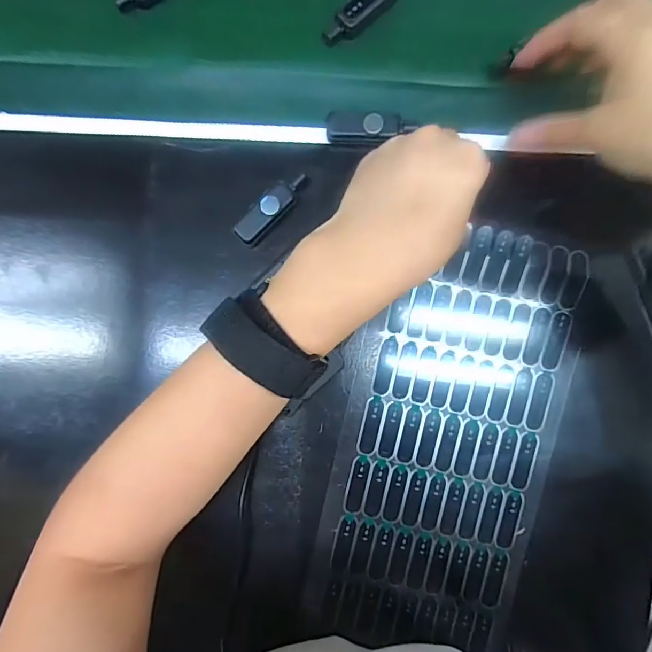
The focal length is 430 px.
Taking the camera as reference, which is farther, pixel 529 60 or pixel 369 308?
pixel 529 60

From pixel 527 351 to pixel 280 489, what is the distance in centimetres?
19.0

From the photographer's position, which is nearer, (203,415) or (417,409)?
(203,415)

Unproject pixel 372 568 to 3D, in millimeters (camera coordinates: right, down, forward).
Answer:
(32, 167, 284)

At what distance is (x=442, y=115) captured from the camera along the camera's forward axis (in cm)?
30.0

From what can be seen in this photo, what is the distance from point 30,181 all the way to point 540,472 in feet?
1.282

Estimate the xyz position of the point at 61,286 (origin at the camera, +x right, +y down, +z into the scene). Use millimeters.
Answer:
(-178, -26, 289)

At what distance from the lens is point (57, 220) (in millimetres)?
292

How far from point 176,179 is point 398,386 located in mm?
202

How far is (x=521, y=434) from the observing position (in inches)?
11.28

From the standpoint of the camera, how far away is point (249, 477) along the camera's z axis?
28.6 cm

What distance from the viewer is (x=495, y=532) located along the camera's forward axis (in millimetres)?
284

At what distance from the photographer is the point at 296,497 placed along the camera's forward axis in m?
0.285

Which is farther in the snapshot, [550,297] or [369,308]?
[550,297]

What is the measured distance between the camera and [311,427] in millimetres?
286

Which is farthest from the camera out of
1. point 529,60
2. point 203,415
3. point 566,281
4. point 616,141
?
point 566,281

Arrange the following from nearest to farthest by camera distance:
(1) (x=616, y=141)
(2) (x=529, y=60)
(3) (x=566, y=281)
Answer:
(1) (x=616, y=141), (2) (x=529, y=60), (3) (x=566, y=281)

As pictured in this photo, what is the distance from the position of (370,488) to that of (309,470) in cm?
4.4

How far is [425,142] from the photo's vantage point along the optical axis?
0.675ft

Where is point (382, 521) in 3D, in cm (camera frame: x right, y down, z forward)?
(3.9, 13.4, 28.5)

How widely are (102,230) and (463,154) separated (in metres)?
0.232

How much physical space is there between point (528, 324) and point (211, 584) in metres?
0.272

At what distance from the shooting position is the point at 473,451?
28.6cm
